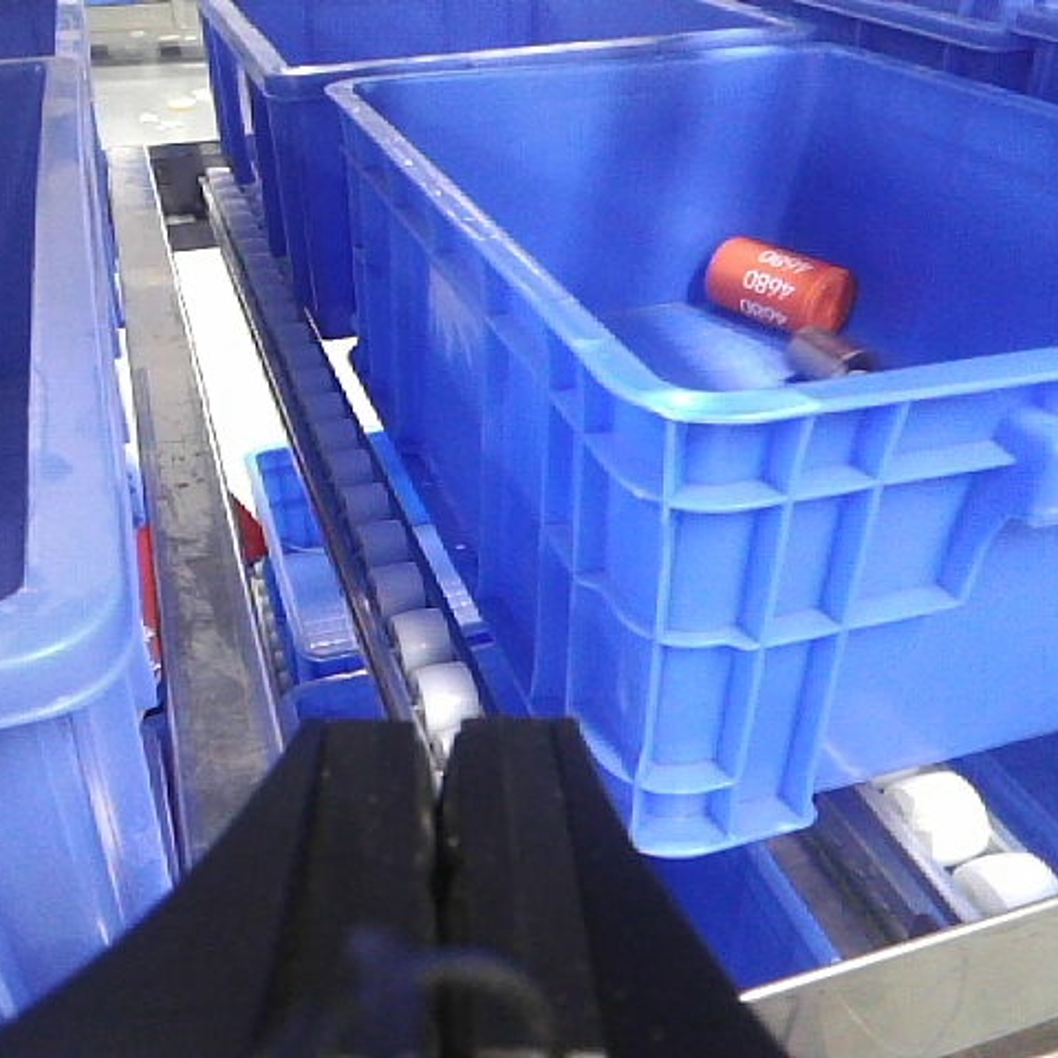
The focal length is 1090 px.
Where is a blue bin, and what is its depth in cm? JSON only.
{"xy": [796, 530], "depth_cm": 29.0}
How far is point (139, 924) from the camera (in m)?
0.079
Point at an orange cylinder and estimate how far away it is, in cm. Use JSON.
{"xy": [772, 281], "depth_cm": 66.3}
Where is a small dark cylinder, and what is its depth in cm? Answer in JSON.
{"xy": [834, 351], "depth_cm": 62.9}
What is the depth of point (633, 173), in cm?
65.8
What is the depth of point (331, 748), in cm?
10.6
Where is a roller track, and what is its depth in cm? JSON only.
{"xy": [400, 594], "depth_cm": 47.2}
